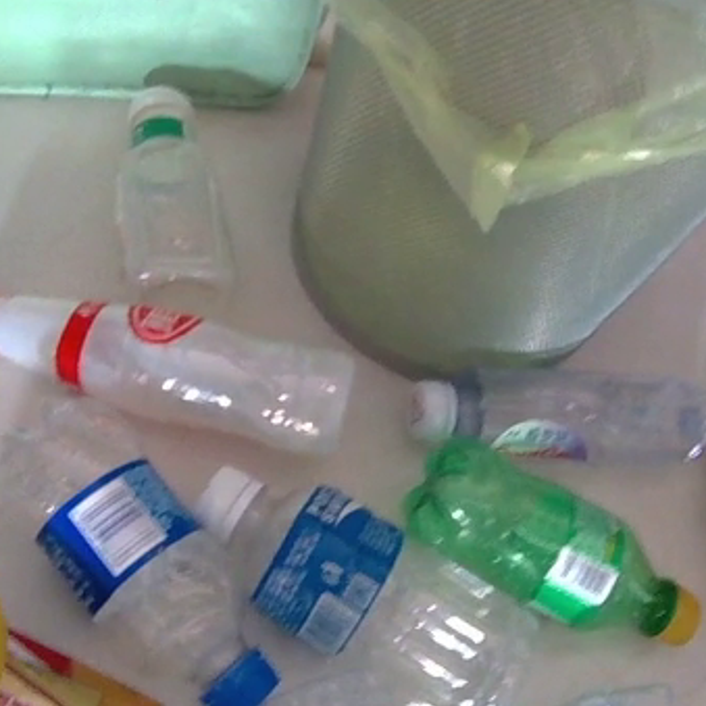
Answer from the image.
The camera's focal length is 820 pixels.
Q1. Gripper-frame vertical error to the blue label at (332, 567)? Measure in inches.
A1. In the gripper frame, the vertical correction needed to align with the blue label at (332, 567) is 7.0 inches down.

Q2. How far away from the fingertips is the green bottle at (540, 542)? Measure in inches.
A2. roughly 12.3 inches

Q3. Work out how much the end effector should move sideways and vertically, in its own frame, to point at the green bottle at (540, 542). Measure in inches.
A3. It's 2.6 inches right and 7.9 inches down in the gripper's frame.

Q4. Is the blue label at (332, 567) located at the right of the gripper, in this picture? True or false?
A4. false

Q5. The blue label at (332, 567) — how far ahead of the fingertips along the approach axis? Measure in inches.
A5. That'd be 7.5 inches.

